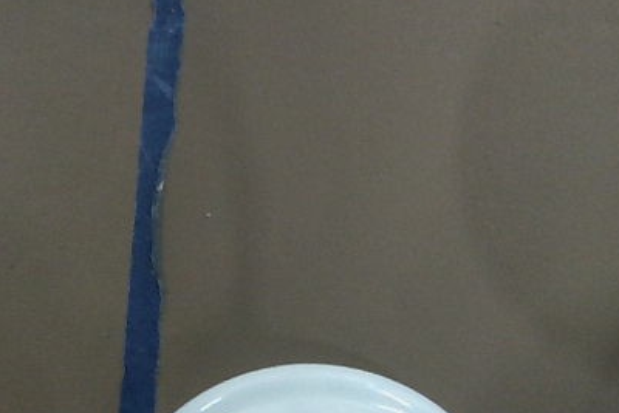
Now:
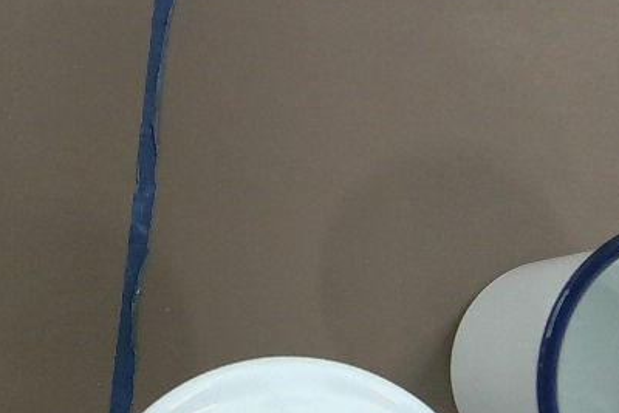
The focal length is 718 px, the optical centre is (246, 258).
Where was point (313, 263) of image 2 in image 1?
[446, 132]
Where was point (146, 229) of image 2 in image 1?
[170, 86]
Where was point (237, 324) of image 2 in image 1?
[322, 235]
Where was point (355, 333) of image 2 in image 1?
[519, 245]
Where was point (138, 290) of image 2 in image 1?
[161, 184]
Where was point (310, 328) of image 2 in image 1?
[443, 239]
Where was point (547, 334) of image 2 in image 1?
out of view
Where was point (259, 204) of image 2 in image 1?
[353, 38]
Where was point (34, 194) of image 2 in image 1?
out of view
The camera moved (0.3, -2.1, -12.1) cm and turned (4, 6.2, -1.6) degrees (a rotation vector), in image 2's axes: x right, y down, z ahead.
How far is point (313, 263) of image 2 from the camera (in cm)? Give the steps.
Same point in image 1: (446, 132)
Lens distortion: small
Corrected for the turn = (446, 132) rotated by (-4, -6.2, 1.6) degrees = (366, 190)
Parallax in y = 190 - 263 = -73 px
Pixels from centre = 190 - 258 = -68 px
Depth = (focal length * move down - pixels from centre * move ahead) / parallax = (718 * (-2.1) - (-68) * (-12.1)) / (-73) = (-1507.8 - 822.8) / (-73) = -2330.6 / (-73) = 31.9 cm
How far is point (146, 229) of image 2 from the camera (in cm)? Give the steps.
Same point in image 1: (170, 86)
Lens distortion: small
Corrected for the turn = (170, 86) rotated by (-4, -6.2, 1.6) degrees = (96, 133)
Parallax in y = 133 - 229 = -96 px
Pixels from centre = 133 - 258 = -125 px
Depth = (focal length * move down - pixels from centre * move ahead) / parallax = (718 * (-2.1) - (-125) * (-12.1)) / (-96) = (-1507.8 - 1512.5) / (-96) = -3020.3 / (-96) = 31.5 cm
